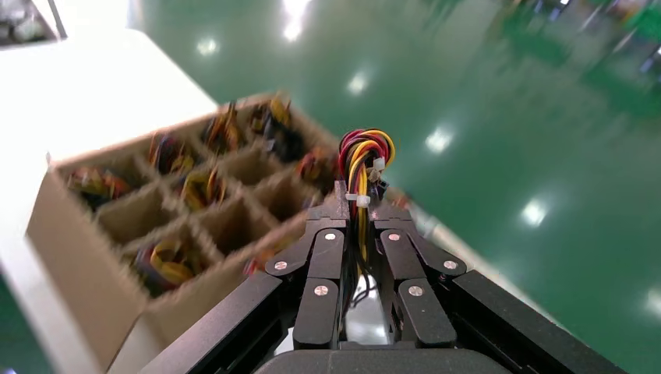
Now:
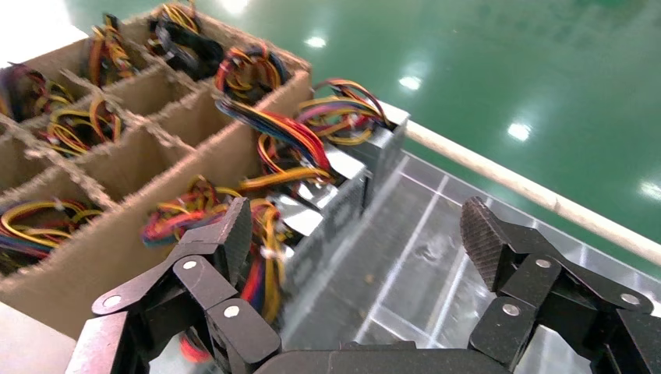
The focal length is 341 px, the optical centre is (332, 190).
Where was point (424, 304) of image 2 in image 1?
out of view
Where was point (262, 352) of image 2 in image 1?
on the gripper
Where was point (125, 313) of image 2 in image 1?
on the gripper
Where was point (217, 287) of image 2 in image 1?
on the gripper
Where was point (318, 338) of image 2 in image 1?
out of view
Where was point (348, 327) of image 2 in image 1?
out of view
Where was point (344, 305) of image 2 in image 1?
out of view
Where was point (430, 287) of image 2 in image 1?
out of view
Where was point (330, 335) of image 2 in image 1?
out of view
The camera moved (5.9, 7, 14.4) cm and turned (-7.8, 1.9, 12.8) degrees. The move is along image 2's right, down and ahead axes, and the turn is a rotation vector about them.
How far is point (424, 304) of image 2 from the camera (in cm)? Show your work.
Same point in image 1: out of view, so can't triangulate
Depth ≈ 32.7 cm
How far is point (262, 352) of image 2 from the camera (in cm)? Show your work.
Same point in image 1: it moves with the camera, so can't triangulate
Depth ≈ 7.3 cm
